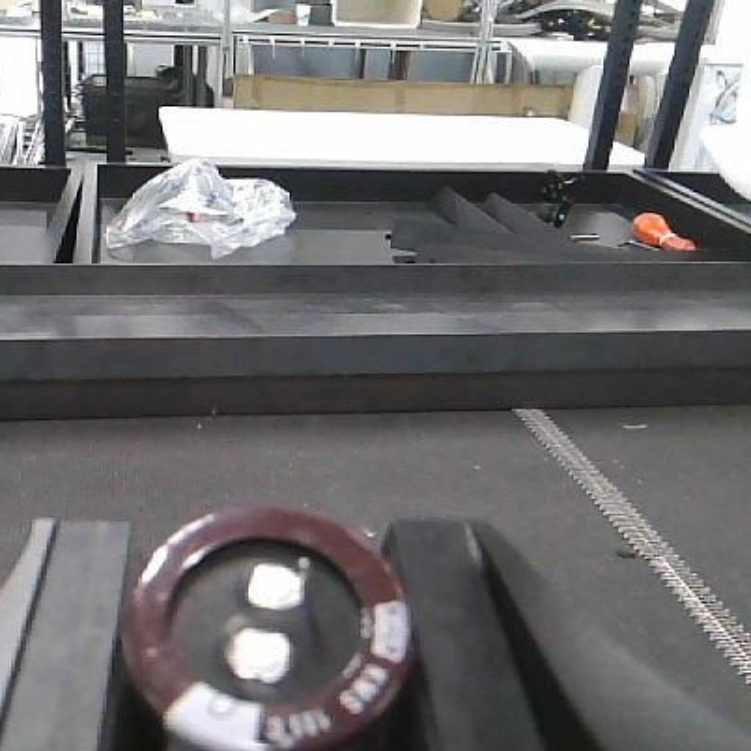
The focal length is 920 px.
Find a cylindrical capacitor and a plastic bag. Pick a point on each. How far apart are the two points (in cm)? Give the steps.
Cylindrical capacitor: pixel (269, 643), depth ≈ 9.2 cm
Plastic bag: pixel (187, 204), depth ≈ 148.8 cm
Difference in the image plane ≈ 27.7 cm
Depth difference = 148.8 − 9.2 = 139.6 cm
Straight-line distance = √(difference in the image plane² + depth difference²) = √(27.7² + 139.6²) = 142.3 cm
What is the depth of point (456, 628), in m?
0.099
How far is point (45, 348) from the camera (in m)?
0.770
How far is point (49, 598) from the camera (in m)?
0.101
